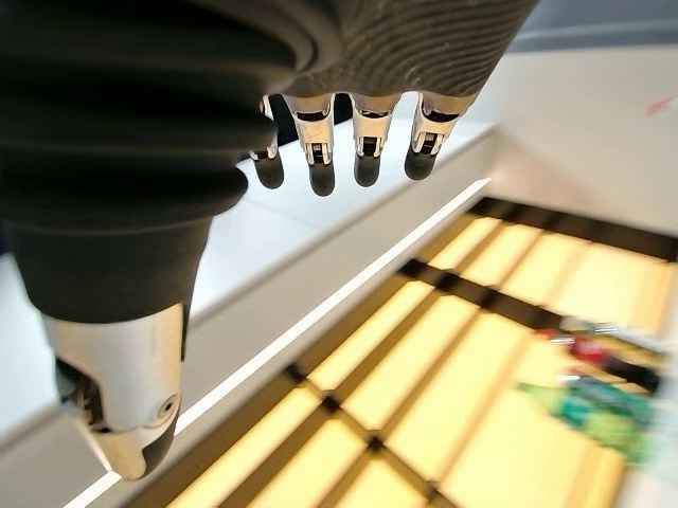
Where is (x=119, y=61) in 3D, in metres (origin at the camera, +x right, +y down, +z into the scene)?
(-0.029, -0.030, 0.048)

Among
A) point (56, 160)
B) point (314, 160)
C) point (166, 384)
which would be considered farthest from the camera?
point (314, 160)

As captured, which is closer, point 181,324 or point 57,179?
point 57,179

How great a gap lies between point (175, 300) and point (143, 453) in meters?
0.038

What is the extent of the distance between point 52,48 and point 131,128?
0.013m

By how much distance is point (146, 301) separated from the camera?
2.61 inches

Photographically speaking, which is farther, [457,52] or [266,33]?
[457,52]

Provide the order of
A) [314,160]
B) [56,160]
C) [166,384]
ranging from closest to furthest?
[56,160] → [166,384] → [314,160]

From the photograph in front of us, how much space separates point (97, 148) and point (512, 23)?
3.46 inches

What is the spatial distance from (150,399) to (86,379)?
0.044 ft

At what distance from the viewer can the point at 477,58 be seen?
0.085 m

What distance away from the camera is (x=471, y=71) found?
0.291 ft

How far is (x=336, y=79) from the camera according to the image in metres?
0.088

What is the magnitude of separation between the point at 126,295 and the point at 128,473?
0.158ft

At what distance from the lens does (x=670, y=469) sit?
0.543 metres

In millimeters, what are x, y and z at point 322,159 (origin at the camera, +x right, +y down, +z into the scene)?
(0, -56, 169)

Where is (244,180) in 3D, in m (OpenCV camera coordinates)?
(-0.017, -0.020, 0.074)

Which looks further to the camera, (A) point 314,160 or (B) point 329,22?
(A) point 314,160

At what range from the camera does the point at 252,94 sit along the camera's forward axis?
0.064 meters

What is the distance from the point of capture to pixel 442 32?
76 millimetres

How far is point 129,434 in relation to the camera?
74mm

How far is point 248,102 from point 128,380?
2.41 inches

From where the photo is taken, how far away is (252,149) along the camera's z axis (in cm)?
7.1
